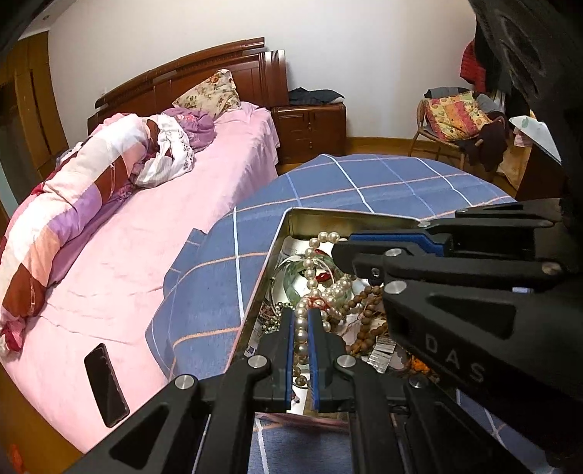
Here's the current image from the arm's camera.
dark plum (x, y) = Not in view
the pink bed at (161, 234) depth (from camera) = 55.7 centimetres
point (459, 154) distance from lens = 106.6 centimetres
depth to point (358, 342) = 16.7 centimetres
